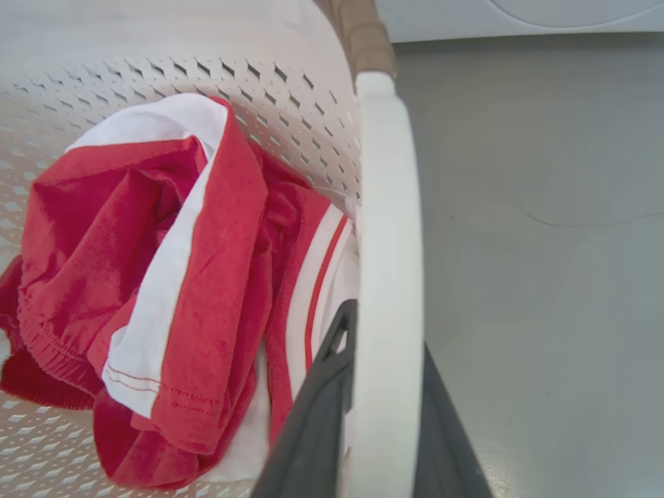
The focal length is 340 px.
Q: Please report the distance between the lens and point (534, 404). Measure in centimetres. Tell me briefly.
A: About 18.1 cm.
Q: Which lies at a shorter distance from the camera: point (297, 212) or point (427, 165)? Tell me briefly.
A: The closer one is point (297, 212).
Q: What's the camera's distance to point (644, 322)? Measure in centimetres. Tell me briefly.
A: 17.1 cm, roughly.
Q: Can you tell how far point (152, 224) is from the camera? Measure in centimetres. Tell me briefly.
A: Approximately 18.7 cm.
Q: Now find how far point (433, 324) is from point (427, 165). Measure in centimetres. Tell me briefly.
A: roughly 10.4 cm
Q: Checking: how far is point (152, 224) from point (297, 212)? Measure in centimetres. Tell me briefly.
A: Looks like 7.8 cm.
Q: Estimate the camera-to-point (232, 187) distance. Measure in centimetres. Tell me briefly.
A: Roughly 15.2 cm.
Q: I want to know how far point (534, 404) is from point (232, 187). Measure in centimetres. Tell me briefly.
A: It comes to 19.8 cm.
